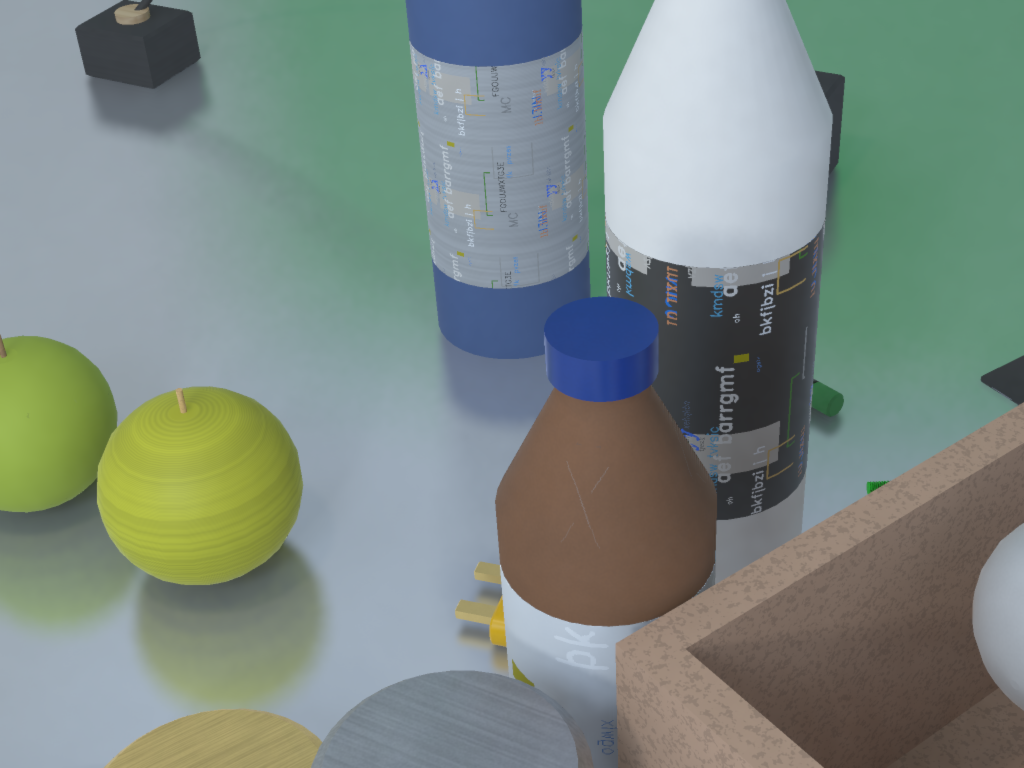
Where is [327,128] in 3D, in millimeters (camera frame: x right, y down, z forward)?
(-113, -157, 933)

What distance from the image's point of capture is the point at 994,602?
0.422 meters

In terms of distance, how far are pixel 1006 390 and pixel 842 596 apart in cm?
27.7

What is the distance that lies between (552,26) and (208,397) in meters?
0.210

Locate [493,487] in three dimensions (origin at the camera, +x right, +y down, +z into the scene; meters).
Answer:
(-0.008, 0.044, 0.648)

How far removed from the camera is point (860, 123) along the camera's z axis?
2.947 ft

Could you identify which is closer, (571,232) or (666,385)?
(666,385)

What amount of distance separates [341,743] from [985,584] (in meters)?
0.185

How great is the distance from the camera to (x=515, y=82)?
2.101 ft

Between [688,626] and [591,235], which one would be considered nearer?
[688,626]

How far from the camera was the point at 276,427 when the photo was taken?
1.949ft

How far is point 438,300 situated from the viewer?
28.89 inches

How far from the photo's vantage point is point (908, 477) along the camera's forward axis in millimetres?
454

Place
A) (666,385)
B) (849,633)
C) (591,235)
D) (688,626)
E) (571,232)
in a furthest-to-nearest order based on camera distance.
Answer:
(591,235) > (571,232) > (666,385) > (849,633) > (688,626)

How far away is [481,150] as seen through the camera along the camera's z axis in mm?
659

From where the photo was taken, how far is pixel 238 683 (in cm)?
56.5

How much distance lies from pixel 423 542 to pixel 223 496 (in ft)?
0.308

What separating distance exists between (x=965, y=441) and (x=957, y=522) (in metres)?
0.025

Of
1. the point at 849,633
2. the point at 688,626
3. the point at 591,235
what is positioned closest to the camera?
the point at 688,626

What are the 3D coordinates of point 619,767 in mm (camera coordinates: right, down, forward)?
(31, 110, 436)

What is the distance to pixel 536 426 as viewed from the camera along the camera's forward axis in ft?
1.367

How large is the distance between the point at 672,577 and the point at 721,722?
46 millimetres
